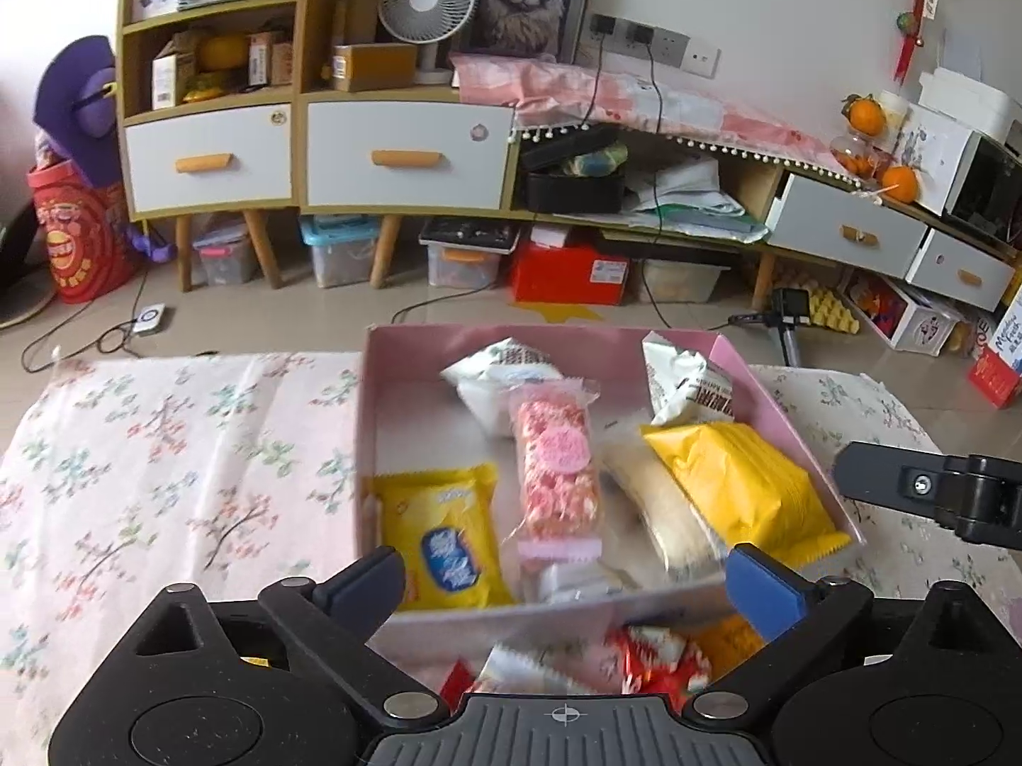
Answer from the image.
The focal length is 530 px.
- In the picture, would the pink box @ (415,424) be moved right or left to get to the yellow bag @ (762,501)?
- Right.
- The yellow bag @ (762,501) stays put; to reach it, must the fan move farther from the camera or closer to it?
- Closer.
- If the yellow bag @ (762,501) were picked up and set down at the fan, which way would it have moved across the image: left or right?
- Left.
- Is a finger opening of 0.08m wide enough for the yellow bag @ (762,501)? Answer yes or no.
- Yes.
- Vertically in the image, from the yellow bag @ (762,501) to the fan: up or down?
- Up.
